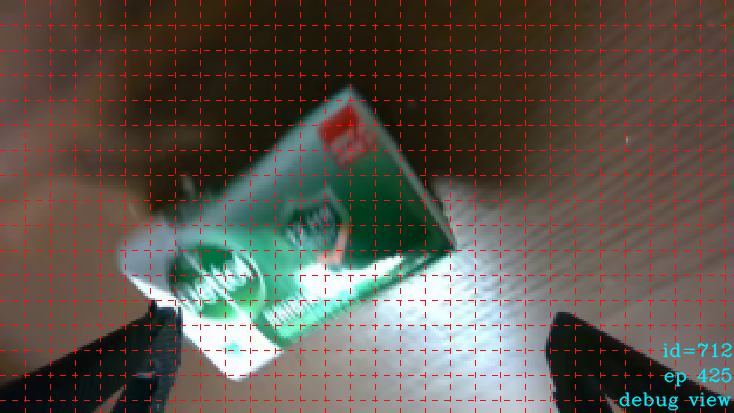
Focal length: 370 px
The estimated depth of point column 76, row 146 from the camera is 4.9 in.
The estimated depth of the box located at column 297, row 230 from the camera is 3.9 in.
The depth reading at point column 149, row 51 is 4.4 in.
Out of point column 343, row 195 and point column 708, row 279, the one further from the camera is point column 708, row 279.
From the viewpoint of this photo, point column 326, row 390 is 6.2 in away.
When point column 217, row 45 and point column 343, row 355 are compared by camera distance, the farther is point column 343, row 355.
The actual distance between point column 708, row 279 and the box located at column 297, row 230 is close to 5.9 in.
